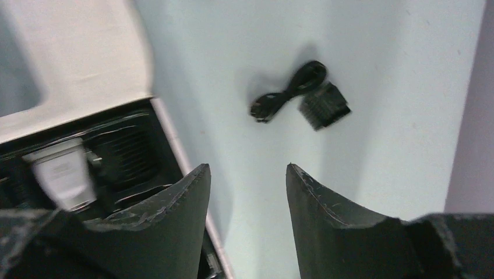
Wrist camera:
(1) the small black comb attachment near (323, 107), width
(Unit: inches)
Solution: 2.1 inches
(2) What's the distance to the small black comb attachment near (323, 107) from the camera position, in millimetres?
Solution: 321 millimetres
